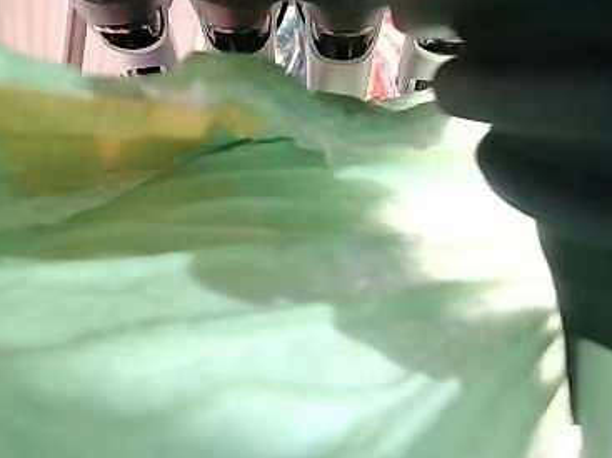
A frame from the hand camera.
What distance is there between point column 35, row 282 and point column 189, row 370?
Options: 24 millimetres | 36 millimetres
36 millimetres
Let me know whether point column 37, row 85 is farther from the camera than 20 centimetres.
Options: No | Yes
No
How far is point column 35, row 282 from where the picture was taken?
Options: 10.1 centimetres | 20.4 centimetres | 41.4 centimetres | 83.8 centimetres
10.1 centimetres
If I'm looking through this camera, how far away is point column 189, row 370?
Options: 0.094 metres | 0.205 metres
0.094 metres
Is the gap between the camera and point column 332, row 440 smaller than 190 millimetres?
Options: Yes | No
Yes
